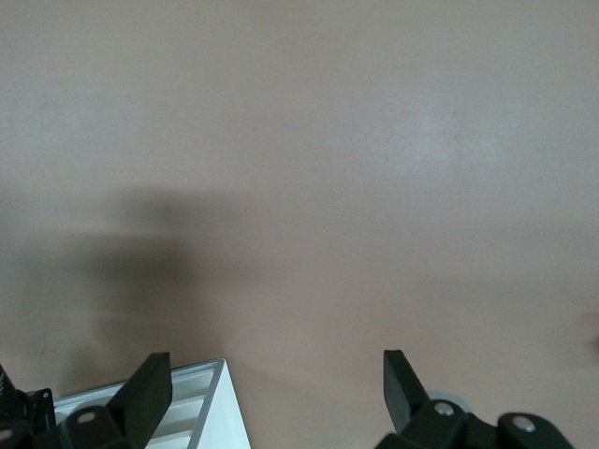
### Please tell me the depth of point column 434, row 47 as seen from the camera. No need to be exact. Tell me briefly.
The camera is separated from point column 434, row 47 by 48cm.

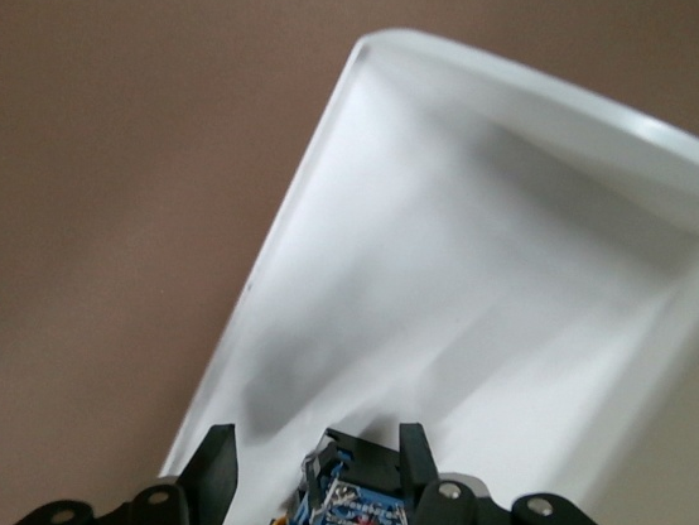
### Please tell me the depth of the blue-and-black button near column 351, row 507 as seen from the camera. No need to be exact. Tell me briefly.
The camera is separated from the blue-and-black button near column 351, row 507 by 15cm.

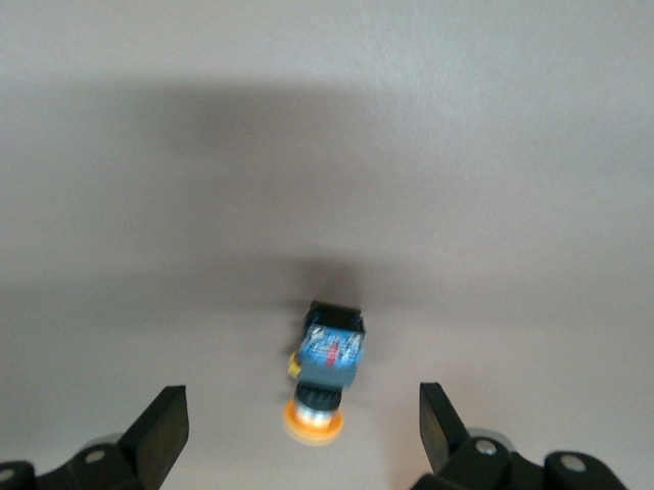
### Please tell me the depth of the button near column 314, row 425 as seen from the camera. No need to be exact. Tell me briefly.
The camera is separated from the button near column 314, row 425 by 24cm.

